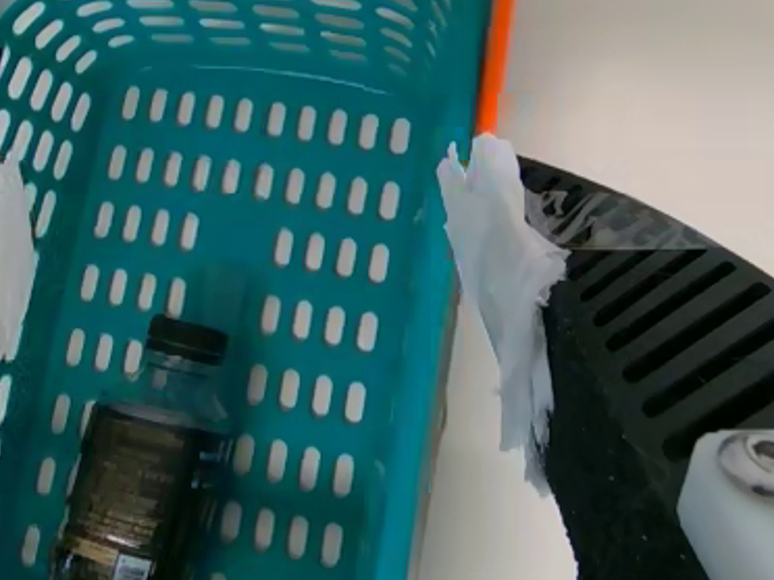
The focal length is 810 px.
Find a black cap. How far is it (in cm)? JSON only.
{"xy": [175, 337], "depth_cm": 40.4}
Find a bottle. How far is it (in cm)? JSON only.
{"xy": [157, 443], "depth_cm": 37.3}
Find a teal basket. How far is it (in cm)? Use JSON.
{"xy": [221, 42], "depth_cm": 45.8}
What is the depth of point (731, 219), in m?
0.281
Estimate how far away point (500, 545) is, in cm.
27.3
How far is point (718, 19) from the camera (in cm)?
29.6
